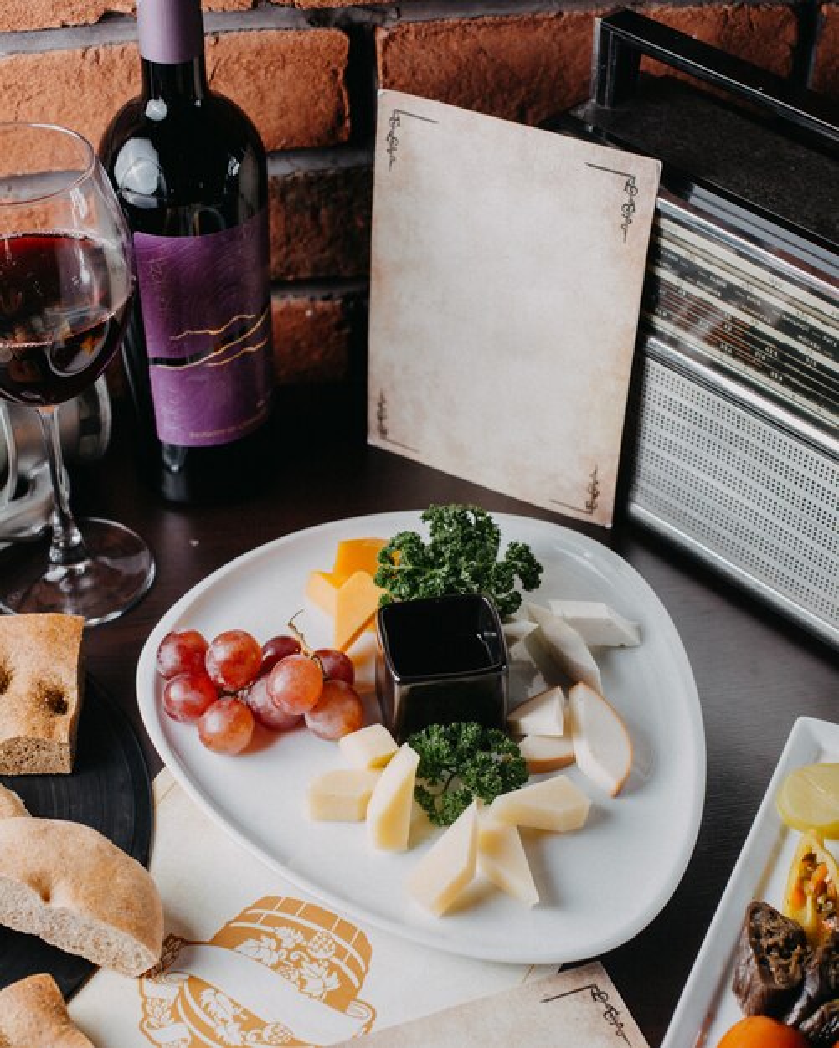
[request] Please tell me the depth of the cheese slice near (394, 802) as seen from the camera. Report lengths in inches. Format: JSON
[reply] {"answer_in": 30.9}
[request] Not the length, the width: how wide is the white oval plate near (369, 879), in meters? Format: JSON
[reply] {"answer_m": 0.228}
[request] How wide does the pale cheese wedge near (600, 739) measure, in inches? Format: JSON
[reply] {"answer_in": 0.9}
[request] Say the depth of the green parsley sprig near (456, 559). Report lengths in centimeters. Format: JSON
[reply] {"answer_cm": 86.5}
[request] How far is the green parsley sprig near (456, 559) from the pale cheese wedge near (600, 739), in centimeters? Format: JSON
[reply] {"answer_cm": 10.0}
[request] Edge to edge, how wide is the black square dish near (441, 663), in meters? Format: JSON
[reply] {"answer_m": 0.064}
